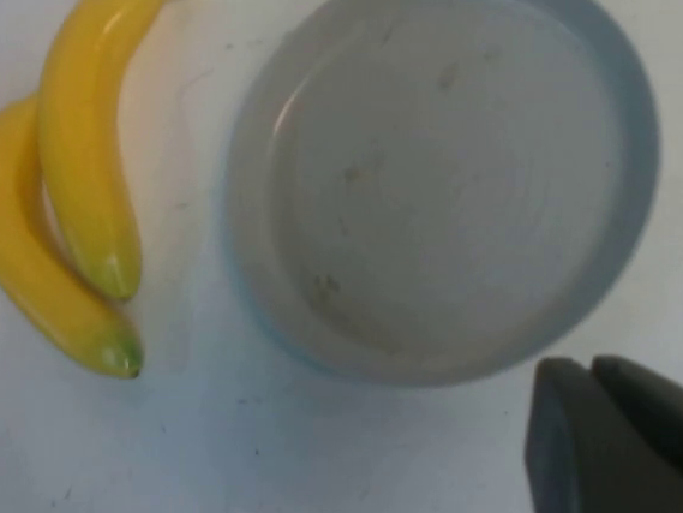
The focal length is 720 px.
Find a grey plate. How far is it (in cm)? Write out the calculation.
Location: (447, 168)
Edges: (225, 181), (655, 181)
Size in the image = 655 − 225 = 430 px
Real size ≈ 19.3 cm
Distance = focal length × real size / size in the image = 720 × 19.3 / 430 = 32.3 cm
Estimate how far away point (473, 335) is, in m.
0.30
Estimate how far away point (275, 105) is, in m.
0.36
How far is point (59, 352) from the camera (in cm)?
39.2
